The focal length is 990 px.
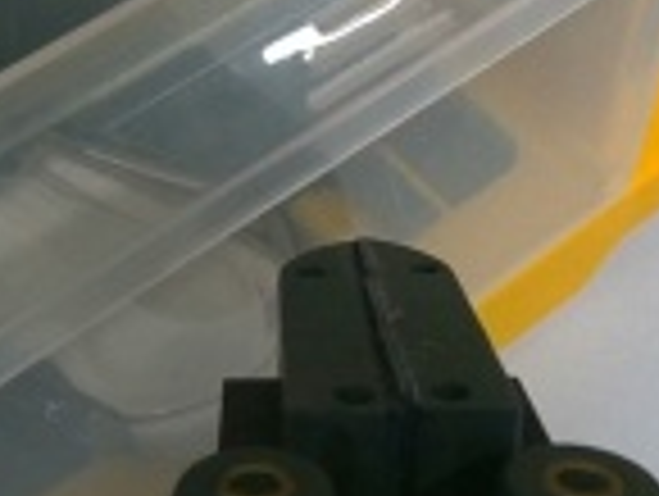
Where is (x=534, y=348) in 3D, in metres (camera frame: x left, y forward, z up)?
(-0.034, 0.167, -0.017)

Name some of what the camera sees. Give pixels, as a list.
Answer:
- clear drawer [65,234]

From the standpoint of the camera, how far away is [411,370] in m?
0.08

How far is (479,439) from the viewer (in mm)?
77

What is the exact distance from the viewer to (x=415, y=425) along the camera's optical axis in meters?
0.08

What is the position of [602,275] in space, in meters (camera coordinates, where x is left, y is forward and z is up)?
(-0.047, 0.174, -0.005)

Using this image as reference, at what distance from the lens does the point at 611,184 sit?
0.510 feet

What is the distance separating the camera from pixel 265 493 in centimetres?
7.1

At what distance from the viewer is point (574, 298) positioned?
17.2 centimetres

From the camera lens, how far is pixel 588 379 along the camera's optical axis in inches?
6.44

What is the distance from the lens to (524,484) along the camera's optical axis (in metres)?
0.07
